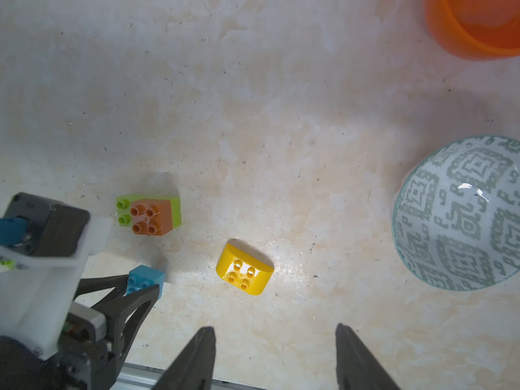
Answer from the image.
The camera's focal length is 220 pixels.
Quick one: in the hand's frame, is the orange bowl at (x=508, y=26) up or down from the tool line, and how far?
0.129 m up

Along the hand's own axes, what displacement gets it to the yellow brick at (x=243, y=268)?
0.037 m to the left; 0.079 m down; 0.122 m forward

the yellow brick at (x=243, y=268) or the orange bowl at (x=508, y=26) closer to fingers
the yellow brick

